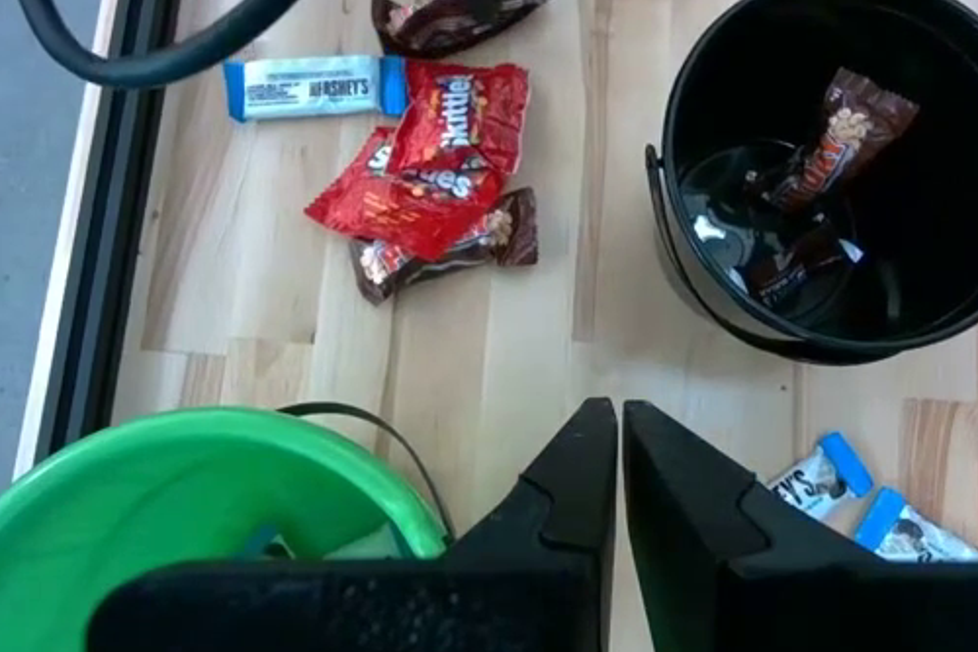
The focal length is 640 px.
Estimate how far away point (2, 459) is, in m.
1.108
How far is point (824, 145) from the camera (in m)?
0.293
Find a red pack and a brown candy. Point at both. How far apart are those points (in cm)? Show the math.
Red pack: at (460, 130), depth: about 31.5 cm
Brown candy: at (429, 32), depth: about 32.8 cm
Difference across the image: about 5.8 cm
Depth difference = 32.8 - 31.5 = 1.3 cm
Total distance = sqrt(difference across the image^2 + depth difference^2) = sqrt(5.8^2 + 1.3^2) = 5.9 cm
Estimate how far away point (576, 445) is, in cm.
8.5
